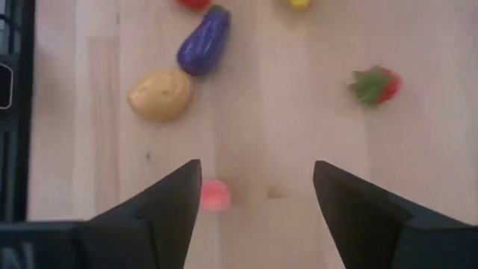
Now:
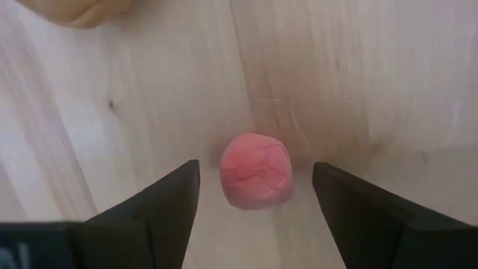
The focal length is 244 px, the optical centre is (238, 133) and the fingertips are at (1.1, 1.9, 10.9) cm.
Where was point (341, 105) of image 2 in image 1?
[257, 169]
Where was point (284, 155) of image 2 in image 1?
[226, 190]
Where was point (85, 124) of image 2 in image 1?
[131, 163]
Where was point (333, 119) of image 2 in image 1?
[253, 174]
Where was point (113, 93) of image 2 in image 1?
[150, 151]
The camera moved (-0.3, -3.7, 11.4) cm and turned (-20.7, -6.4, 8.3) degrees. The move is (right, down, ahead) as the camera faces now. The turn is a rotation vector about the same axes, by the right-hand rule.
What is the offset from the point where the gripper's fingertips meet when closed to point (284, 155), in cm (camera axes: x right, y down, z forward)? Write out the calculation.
In image 1: (226, 190)
Lens distortion: small
Corrected for the turn = (226, 190) rotated by (20.7, 6.4, -8.3) degrees = (255, 100)
Shift in y = 100 - 155 = -55 px
Pixels from centre = 100 - 133 = -33 px
Depth = (focal length · move down - pixels from centre · move ahead) / shift = (244 · (-3.7) - (-33) · 11.4) / (-55) = (-902.8 - (-376.2)) / (-55) = -526.6 / (-55) = 9.6 cm
Right of the camera = (x - centre x) · depth / focal length = (284 - 238) · 9.6 / 244 = 1.8 cm
Down from the camera = (y - centre y) · depth / focal length = (155 - 133) · 9.6 / 244 = 0.9 cm
Offset = (right, down, depth) - fingertips = (1.8, 0.9, 9.6) - (1.1, 1.9, 10.9) = (0.7, -1.0, -1.3) cm
Would the fingertips close on that exact spot? maybe
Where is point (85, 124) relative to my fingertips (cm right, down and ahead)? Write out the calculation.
In image 1: (131, 163)
Lens distortion: small
Corrected for the turn = (131, 163) rotated by (20.7, 6.4, -8.3) degrees = (160, 87)
Shift in x = 160 - 85 = 75 px
Pixels from centre = 160 - 238 = -78 px
Depth = (focal length · move right - pixels from centre · move ahead) / shift = (244 · (-0.3) - (-78) · 11.4) / 75 = (-73.2 - (-889.2)) / 75 = 816 / 75 = 10.9 cm
Right of the camera = (x - centre x) · depth / focal length = (85 - 238) · 10.9 / 244 = -6.8 cm
Down from the camera = (y - centre y) · depth / focal length = (124 - 133) · 10.9 / 244 = -0.4 cm
Offset = (right, down, depth) - fingertips = (-6.8, -0.4, 10.9) - (1.1, 1.9, 10.9) = (-7.9, -2.3, 0.0) cm
Would the fingertips close on that exact spot? no
